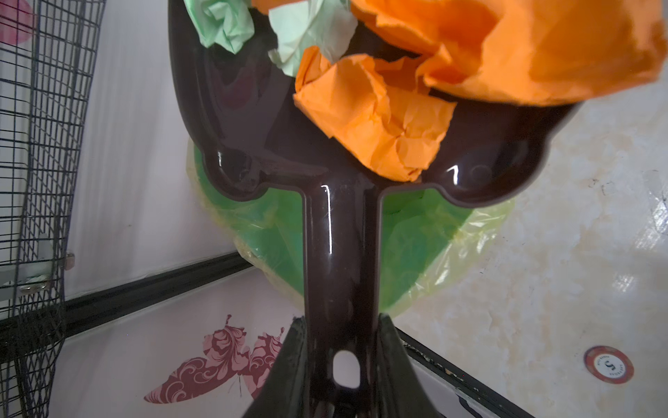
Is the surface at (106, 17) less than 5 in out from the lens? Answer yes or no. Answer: No.
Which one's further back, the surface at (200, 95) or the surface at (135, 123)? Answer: The surface at (135, 123).
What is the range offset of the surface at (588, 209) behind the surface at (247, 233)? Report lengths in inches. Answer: About 4.0 in.
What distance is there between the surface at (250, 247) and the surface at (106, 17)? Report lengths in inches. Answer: About 11.7 in.
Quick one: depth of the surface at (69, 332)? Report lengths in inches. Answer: About 11.0 in.
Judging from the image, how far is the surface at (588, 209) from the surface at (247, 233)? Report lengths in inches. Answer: About 15.2 in.
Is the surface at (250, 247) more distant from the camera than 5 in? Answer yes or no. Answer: Yes.
